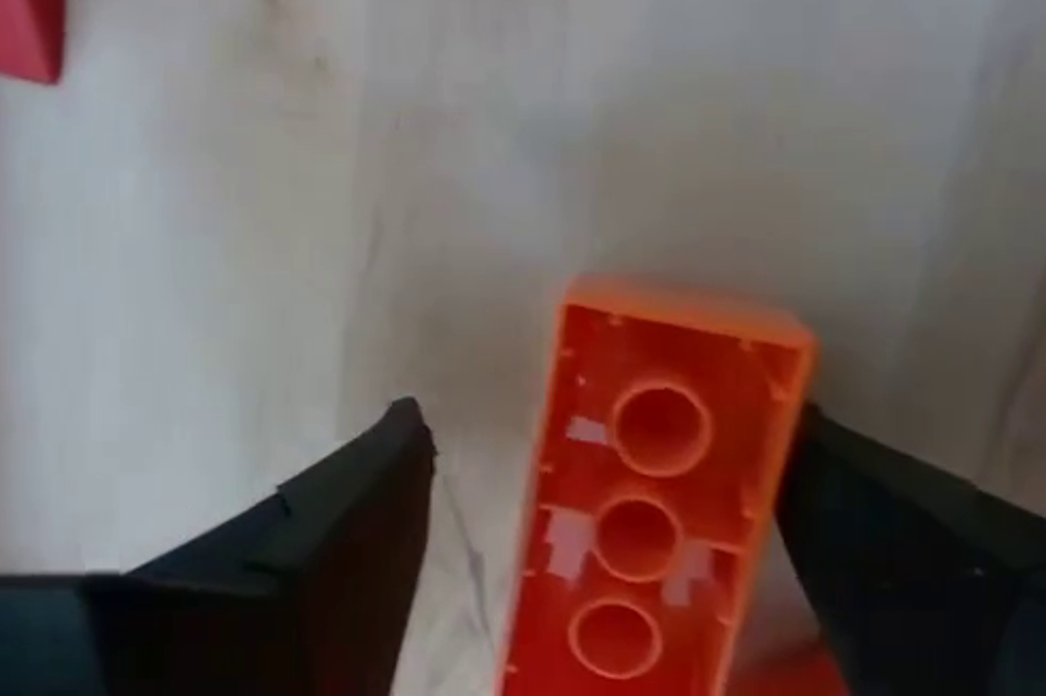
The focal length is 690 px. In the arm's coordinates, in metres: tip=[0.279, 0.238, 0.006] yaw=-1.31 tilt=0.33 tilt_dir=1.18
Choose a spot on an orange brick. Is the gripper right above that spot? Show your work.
Orange brick: pixel (657, 486)
Going straight down, the gripper lands at: (598, 439)
Offset right in the image ≈ 0.012 m
Offset up in the image ≈ 0.003 m
Image right, in the arm's axes = (cos(yaw), sin(yaw)) = (cos(-1.31), sin(-1.31)) = (0.258, -0.966)
Image up, in the arm's axes = (-sin(yaw), cos(yaw)) = (0.966, 0.258)
Move = offset right × image right + offset up × image up = 0.012 × (0.258, -0.966) + 0.003 × (0.966, 0.258) = (0.006, -0.011) m
Goal = tip + move = (0.279, 0.238) + (0.006, -0.011) = (0.285, 0.227) m
Distance to move = √(0.006² + (-0.011)²) = 0.013 m
Lined up (within 0.02 m)? 0.013 < 0.02, so yes
